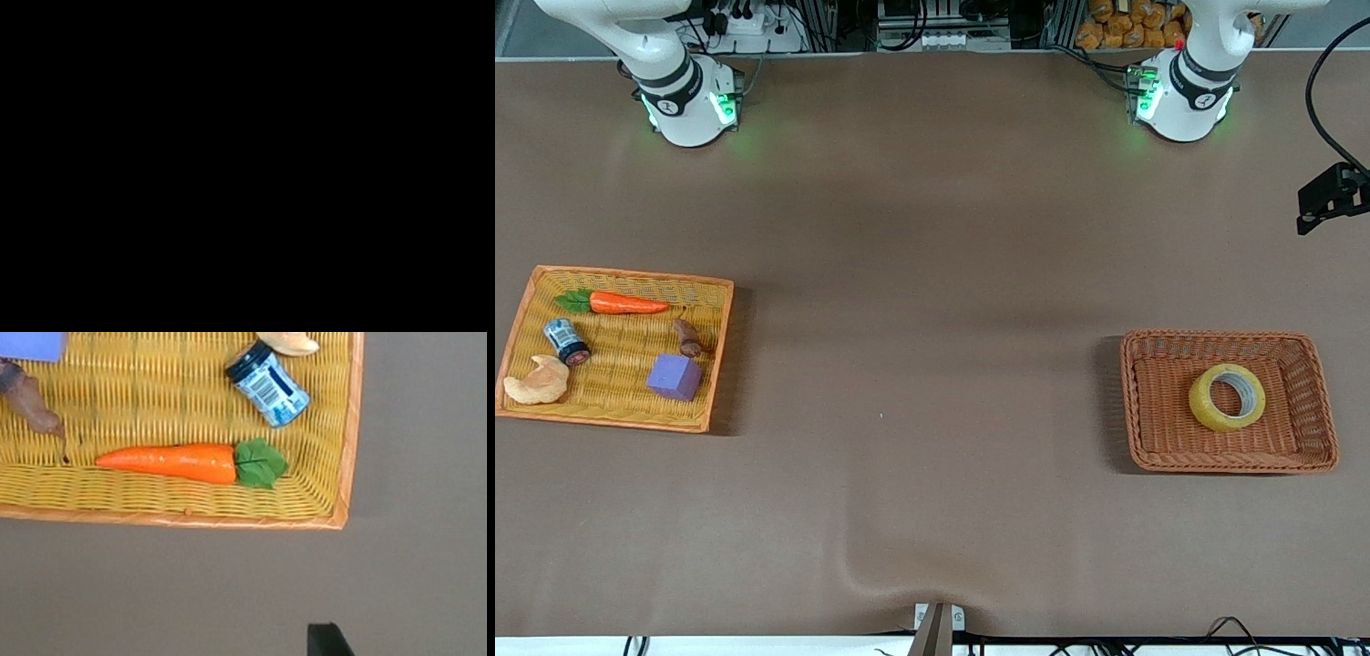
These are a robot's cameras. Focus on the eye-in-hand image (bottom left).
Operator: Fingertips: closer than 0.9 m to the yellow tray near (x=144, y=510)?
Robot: yes
